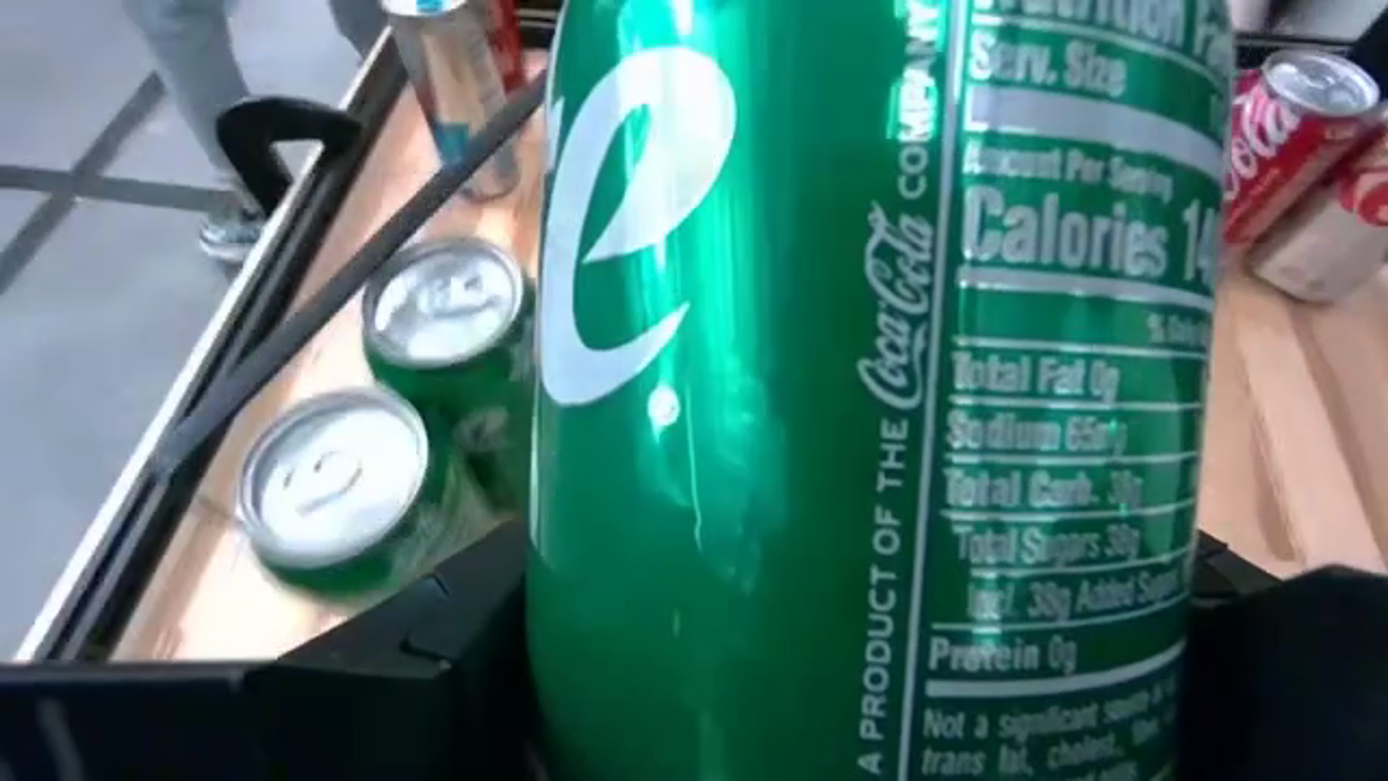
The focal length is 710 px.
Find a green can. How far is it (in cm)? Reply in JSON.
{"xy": [879, 248], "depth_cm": 5.5}
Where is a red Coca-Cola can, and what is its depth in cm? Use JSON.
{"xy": [1304, 107], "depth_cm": 36.6}
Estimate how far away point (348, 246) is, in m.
0.468
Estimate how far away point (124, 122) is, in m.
1.827
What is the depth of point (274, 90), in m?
1.911
